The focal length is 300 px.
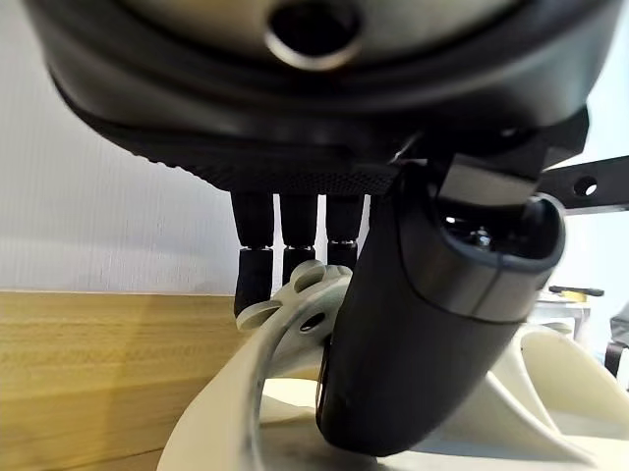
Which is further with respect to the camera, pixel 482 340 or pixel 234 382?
pixel 234 382

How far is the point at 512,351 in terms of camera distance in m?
0.136

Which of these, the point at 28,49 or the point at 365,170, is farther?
the point at 28,49

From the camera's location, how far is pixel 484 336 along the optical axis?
61mm

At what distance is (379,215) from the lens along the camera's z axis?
0.064 m

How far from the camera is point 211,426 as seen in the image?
0.078 meters

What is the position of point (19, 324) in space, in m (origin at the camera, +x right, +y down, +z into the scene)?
(-0.105, 0.026, 0.098)

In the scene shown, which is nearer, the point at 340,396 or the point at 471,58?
the point at 471,58

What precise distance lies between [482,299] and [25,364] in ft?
0.464

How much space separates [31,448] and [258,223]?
11.0cm

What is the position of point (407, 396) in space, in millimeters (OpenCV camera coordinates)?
(18, 36, 71)

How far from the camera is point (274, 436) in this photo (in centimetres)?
9.2

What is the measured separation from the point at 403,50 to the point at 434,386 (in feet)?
0.219

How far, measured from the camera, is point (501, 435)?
107 millimetres

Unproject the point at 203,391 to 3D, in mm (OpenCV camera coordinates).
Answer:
(-38, 43, 89)

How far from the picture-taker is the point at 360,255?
7.0 cm

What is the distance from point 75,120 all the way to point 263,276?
0.128 meters

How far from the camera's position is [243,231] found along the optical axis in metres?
0.134

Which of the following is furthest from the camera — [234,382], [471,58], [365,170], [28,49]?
[28,49]

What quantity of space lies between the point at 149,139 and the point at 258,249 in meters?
0.087

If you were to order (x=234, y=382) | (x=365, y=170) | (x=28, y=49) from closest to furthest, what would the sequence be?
(x=365, y=170)
(x=234, y=382)
(x=28, y=49)

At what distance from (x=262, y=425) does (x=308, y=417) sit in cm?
1.7

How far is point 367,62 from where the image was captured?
0.044 meters
